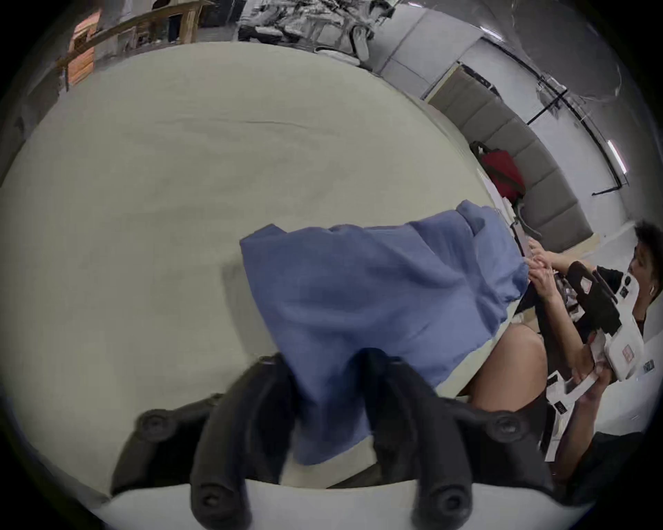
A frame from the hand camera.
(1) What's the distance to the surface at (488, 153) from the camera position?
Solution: Approximately 607 millimetres.
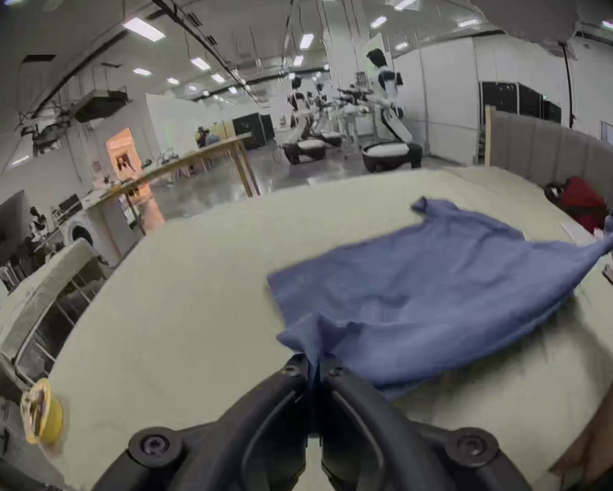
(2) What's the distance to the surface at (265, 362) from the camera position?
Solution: Approximately 303 millimetres.
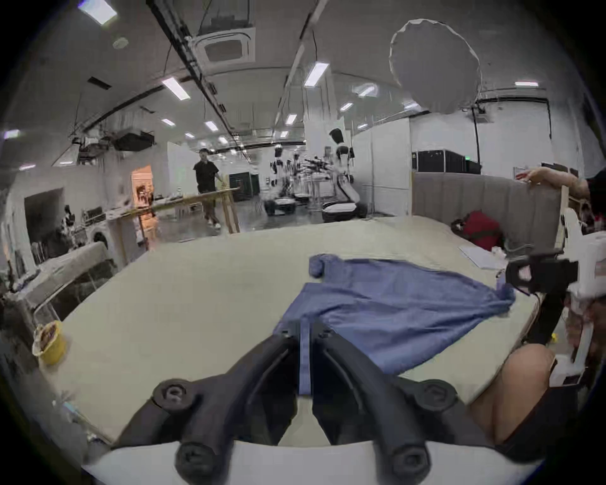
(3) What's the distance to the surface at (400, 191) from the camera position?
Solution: Approximately 2712 millimetres.
